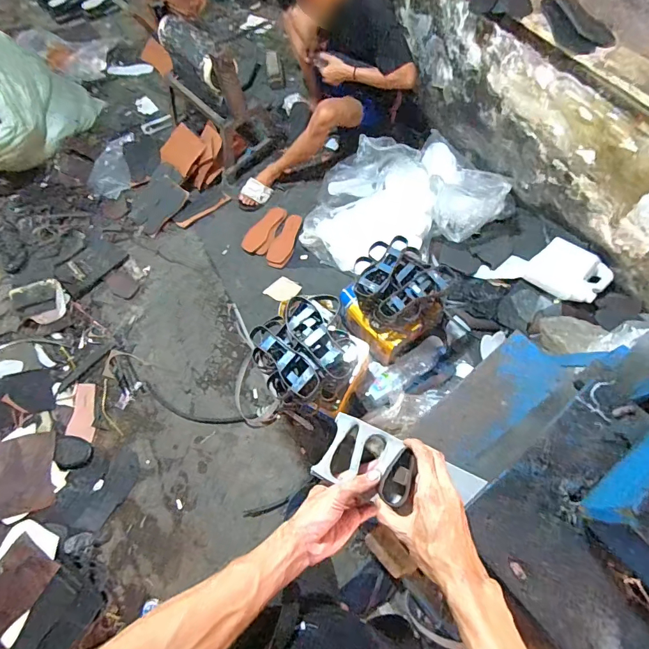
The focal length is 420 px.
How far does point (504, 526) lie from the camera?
0.523 metres

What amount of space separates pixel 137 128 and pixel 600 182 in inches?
76.99

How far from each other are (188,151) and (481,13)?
119.7 cm

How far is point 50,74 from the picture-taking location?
77.70 inches

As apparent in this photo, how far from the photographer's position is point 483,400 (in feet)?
2.378

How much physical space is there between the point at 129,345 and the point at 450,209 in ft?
4.280

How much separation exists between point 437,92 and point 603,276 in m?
0.950

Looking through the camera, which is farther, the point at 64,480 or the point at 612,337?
the point at 64,480

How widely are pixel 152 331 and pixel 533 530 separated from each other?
1.466 meters

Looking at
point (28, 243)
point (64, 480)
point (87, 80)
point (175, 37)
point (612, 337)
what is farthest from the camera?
point (87, 80)

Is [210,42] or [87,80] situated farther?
[87,80]

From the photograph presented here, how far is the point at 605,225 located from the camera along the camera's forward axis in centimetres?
133.5

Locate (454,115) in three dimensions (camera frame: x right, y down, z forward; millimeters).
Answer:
(524, -841, 1680)

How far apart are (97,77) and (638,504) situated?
8.966ft

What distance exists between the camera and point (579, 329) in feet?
4.329

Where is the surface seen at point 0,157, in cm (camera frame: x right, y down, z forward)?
(-133.1, -68.6, 170.9)

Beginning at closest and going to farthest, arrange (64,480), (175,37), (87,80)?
(64,480)
(175,37)
(87,80)

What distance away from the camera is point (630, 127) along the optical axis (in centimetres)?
110.2

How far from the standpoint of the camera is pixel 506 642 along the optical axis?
0.390 meters

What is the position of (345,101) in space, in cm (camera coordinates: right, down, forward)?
(8.3, -86.2, 160.7)

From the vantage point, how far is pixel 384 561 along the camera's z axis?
1218 mm

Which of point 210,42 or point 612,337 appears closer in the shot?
point 612,337

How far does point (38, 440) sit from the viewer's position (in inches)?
54.83
